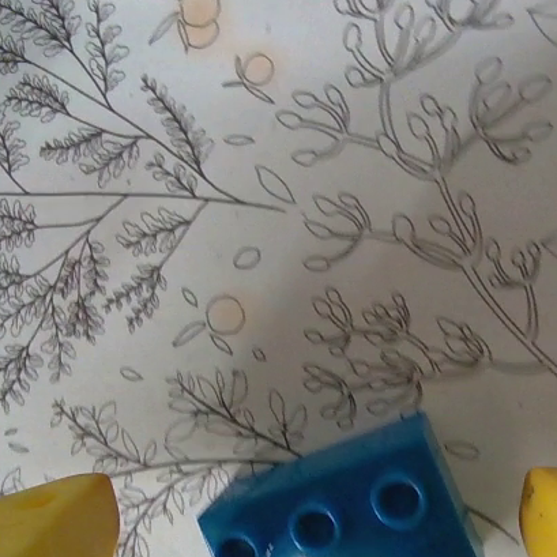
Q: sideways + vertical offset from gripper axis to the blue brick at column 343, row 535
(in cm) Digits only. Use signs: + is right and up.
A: +0.4, -0.8
